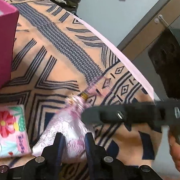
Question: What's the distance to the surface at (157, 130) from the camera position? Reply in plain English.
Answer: It's 26.6 cm away.

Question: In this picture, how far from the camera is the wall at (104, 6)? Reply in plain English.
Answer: Roughly 115.0 cm from the viewpoint.

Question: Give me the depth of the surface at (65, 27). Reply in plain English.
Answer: It's roughly 27.3 cm from the lens.

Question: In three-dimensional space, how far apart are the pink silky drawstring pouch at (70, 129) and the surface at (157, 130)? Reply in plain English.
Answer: Approximately 25.0 cm.

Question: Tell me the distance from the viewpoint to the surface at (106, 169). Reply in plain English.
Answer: About 6.9 cm.

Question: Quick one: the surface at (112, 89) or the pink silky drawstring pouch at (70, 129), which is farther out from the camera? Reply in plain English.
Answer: Probably the surface at (112, 89).

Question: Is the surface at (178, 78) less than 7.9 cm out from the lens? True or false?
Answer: false

